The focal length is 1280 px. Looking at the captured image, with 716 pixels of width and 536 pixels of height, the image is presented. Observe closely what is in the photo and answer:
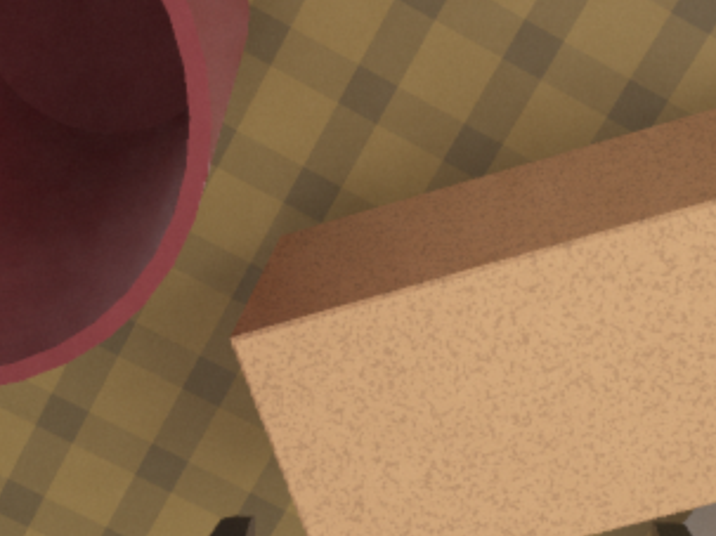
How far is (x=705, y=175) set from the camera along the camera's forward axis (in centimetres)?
22.9

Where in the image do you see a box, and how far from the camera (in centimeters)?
(606, 338), 22.5 centimeters

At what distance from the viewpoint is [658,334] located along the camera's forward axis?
0.224m

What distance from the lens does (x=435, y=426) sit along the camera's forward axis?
0.767 feet

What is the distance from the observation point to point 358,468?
23.8 cm

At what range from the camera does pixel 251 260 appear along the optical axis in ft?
0.958

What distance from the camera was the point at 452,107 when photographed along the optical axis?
0.904 ft
